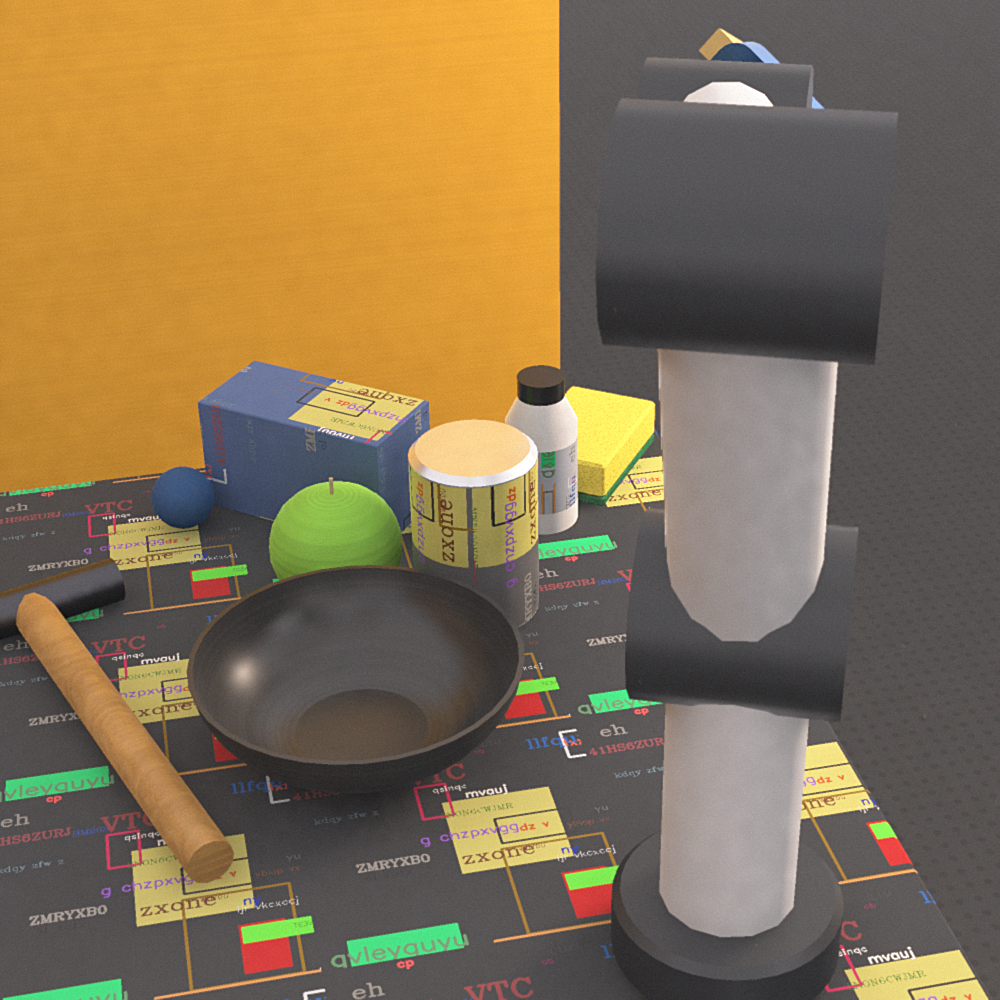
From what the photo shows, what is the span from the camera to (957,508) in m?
2.966

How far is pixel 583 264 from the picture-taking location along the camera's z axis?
378.6 cm

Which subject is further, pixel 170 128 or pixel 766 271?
pixel 170 128

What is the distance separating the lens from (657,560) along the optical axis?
76.5 centimetres

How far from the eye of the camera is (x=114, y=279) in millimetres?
1523

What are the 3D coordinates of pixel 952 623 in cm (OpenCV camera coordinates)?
(64.6, 17.6, 270.0)

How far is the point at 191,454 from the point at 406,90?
36.4cm

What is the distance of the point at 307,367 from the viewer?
1600 millimetres

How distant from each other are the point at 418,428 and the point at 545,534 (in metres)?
0.105

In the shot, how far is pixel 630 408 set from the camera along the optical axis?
1.280 metres

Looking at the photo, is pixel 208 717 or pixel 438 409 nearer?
pixel 208 717

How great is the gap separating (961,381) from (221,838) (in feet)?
8.561

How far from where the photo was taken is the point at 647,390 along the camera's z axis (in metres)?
3.322

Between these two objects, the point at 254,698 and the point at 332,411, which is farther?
the point at 332,411

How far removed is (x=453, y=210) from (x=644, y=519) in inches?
32.16

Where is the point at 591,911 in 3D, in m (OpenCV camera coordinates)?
(0.044, 0.198, 0.911)

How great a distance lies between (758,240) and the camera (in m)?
0.577
